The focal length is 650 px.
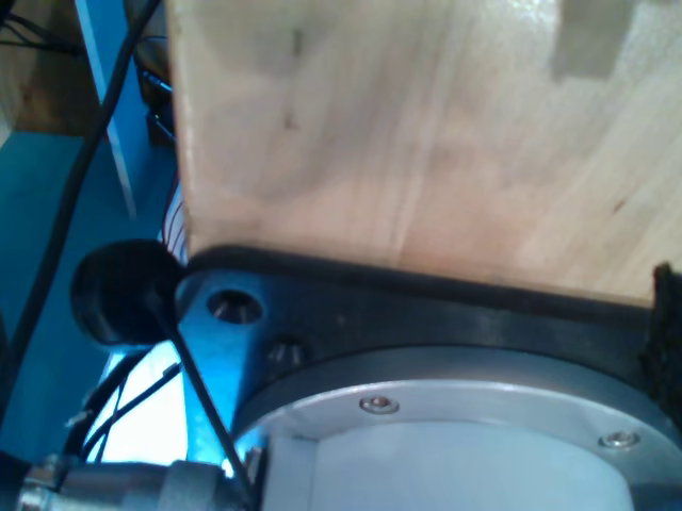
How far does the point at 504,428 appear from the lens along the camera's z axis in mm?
140

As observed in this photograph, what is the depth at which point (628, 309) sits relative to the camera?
0.433 feet

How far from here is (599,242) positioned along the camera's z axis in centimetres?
12.1

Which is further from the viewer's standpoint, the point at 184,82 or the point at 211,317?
the point at 211,317

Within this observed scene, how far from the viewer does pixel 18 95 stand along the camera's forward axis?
113.7cm

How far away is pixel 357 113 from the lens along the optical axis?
106mm

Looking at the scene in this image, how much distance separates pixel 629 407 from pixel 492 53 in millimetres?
82

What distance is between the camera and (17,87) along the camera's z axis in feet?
3.690

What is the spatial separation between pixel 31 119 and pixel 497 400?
1.224 meters

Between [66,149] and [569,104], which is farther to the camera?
[66,149]

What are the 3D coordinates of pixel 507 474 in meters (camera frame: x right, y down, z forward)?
(0.034, 0.043, 0.132)

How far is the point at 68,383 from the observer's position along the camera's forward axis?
0.973 m

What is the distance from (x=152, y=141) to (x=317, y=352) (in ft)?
3.572

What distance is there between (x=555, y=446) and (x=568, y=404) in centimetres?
1.2

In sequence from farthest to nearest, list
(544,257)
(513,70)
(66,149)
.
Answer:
(66,149), (544,257), (513,70)

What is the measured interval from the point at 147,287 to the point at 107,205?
1.062 meters

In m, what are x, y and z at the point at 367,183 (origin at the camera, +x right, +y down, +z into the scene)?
(0.005, -0.014, 0.116)

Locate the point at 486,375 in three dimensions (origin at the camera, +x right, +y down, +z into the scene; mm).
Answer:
(30, 23, 131)

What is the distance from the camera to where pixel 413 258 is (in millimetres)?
128

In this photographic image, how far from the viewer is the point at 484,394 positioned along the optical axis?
0.442 feet

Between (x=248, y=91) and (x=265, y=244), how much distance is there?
3.5 centimetres

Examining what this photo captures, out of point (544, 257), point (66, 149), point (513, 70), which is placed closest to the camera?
point (513, 70)
